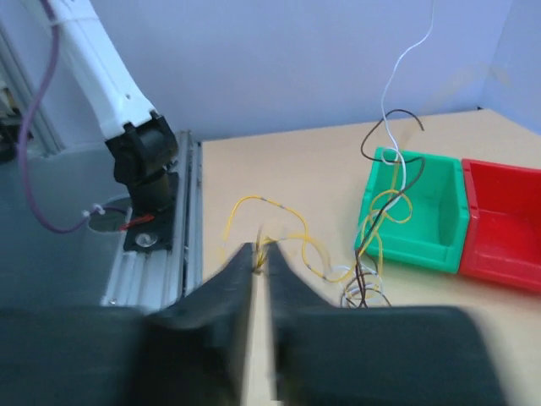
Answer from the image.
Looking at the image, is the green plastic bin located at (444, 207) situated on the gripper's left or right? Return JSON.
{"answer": "right"}

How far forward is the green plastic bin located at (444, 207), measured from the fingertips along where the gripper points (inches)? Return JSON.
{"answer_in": 8.5}

